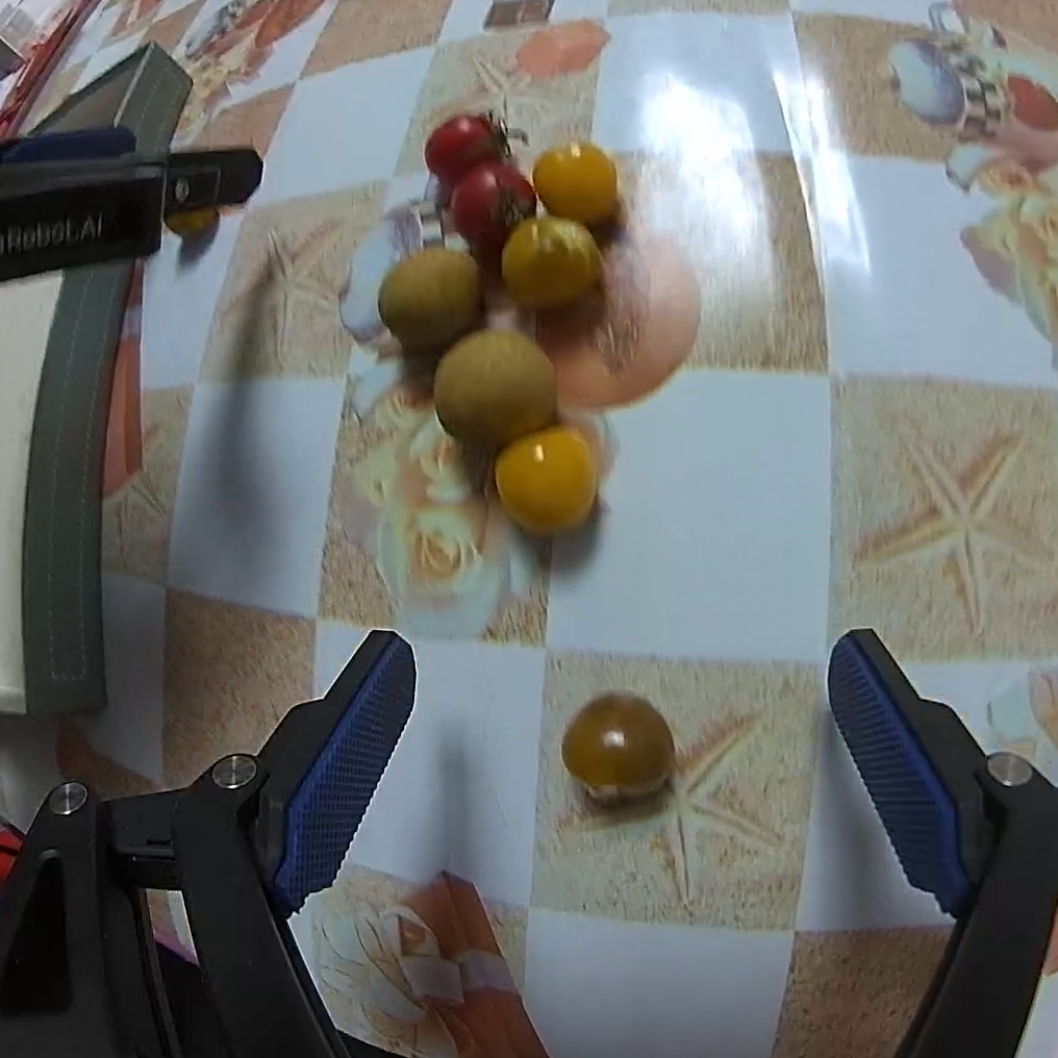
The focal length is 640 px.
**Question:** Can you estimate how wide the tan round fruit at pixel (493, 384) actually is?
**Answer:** ~2.8 centimetres

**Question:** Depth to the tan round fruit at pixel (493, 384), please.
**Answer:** ~13.4 centimetres

